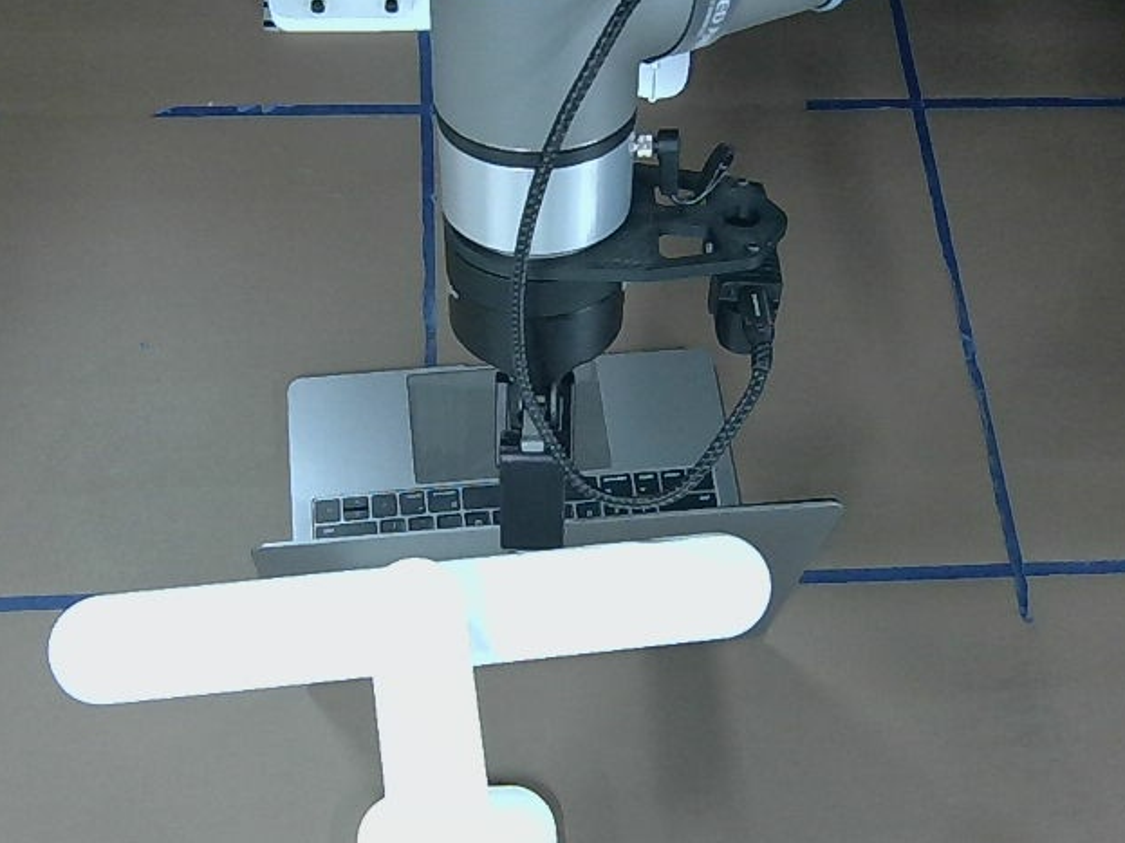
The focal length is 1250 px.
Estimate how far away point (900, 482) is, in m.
0.883
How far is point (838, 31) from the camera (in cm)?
105.4
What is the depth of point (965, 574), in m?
0.858
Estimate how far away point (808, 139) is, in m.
1.005
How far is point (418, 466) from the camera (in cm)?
86.2
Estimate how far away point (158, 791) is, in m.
0.776
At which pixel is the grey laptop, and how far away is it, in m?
(398, 466), 0.861 m
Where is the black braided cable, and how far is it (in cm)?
(517, 280), 48.3 cm
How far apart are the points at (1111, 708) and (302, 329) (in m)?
0.612
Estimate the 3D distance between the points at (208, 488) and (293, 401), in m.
0.084
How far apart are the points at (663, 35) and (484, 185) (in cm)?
8.1
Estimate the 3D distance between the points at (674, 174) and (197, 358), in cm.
50.5
